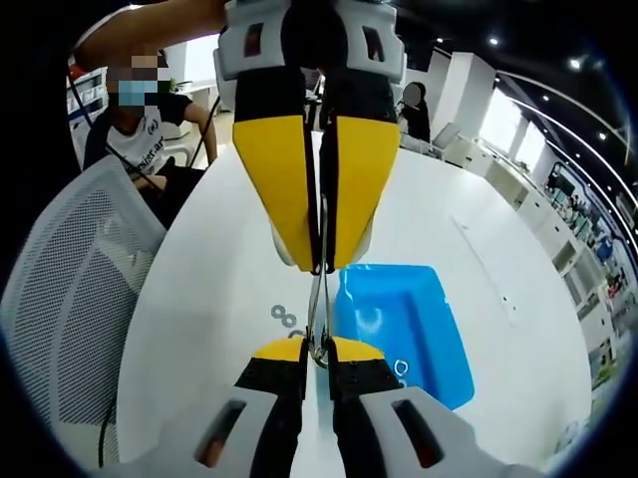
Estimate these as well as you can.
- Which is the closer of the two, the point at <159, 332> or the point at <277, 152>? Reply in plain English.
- It looks like the point at <277, 152> is nearer.
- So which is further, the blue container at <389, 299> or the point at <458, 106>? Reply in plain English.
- That would be the point at <458, 106>.
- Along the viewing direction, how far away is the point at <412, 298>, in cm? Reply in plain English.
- Depth: 25.2 centimeters.
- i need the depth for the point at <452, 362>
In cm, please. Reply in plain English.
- Somewhere near 16.4 centimeters.
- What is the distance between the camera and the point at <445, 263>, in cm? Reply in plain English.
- Its depth is about 32.2 centimeters.
